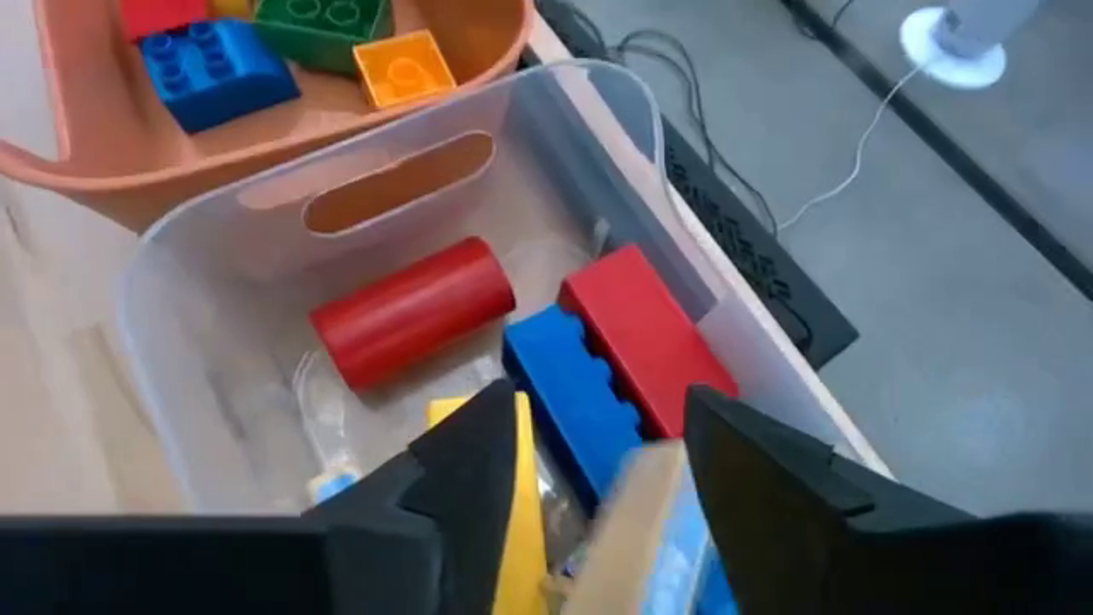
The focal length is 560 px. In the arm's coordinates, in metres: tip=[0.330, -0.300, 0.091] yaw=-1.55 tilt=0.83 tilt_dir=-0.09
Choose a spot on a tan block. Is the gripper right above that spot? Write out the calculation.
Tan block: pixel (624, 511)
Where the gripper would land: (567, 458)
Gap right in the image ≈ 0.011 m
Gap up in the image ≈ -0.016 m
Image right, in the arm's axes = (cos(yaw), sin(yaw)) = (cos(-1.55), sin(-1.55)) = (0.021, -1.000)
Image up, in the arm's axes = (-sin(yaw), cos(yaw)) = (1.000, 0.021)
Move = gap right × image right + gap up × image up = 0.011 × (0.021, -1.000) + (-0.016) × (1.000, 0.021) = (-0.016, -0.011) m
Goal = tip + move = (0.330, -0.300) + (-0.016, -0.011) = (0.314, -0.311) m
Length of the move = √((-0.016)² + (-0.011)²) = 0.019 m
Lined up (within 0.02 m)? 0.019 < 0.02, so yes
